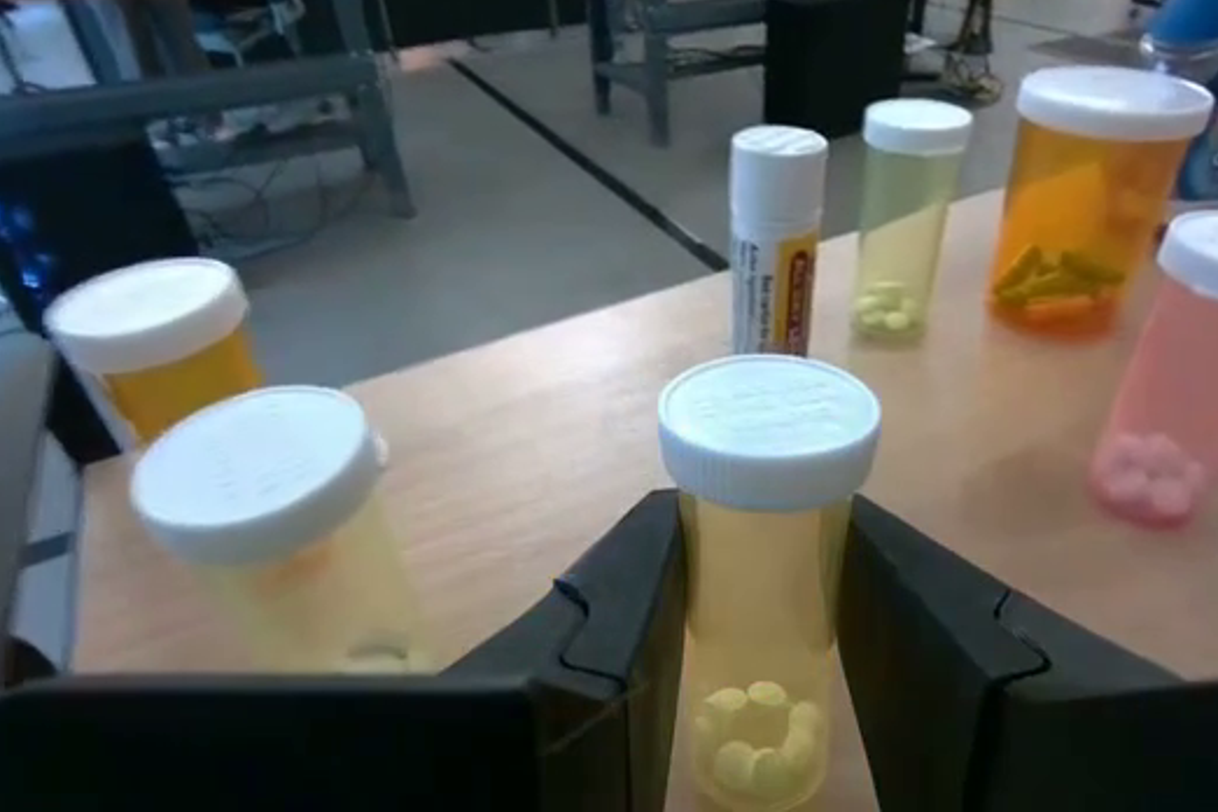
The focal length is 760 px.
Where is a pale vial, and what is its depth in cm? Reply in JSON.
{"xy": [911, 218], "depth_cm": 20.4}
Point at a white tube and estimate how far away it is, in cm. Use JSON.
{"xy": [780, 239], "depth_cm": 15.1}
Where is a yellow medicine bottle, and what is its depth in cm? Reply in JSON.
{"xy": [764, 565], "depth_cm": 9.1}
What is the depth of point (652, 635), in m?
0.068
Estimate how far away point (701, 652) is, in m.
0.102
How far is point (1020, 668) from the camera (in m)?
0.061
